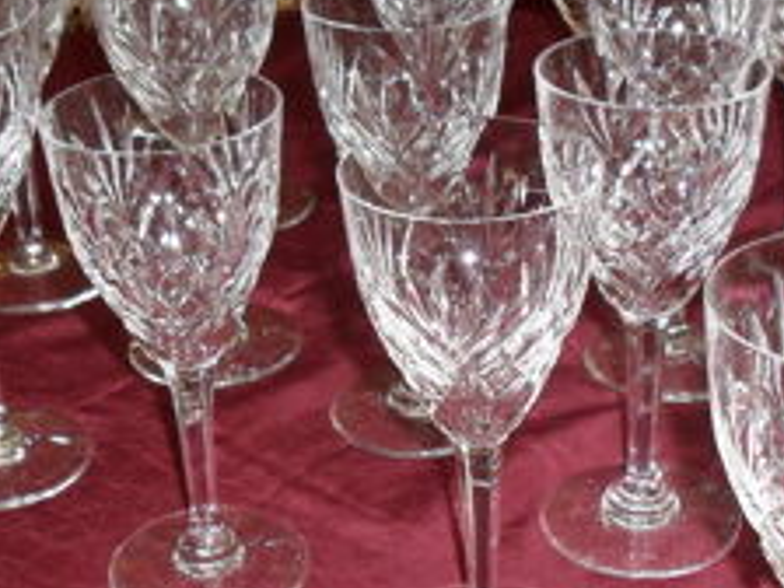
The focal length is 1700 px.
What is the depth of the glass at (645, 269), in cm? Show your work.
Endpoints: (590, 40), (556, 549)
True size ≈ 17.9 cm
Size in the image = √((590 − 556)² + (549 − 40)²) = 510 px
Depth = focal length × true size ÷ size in the image = 1700 × 17.9 ÷ 510 = 59.7 cm
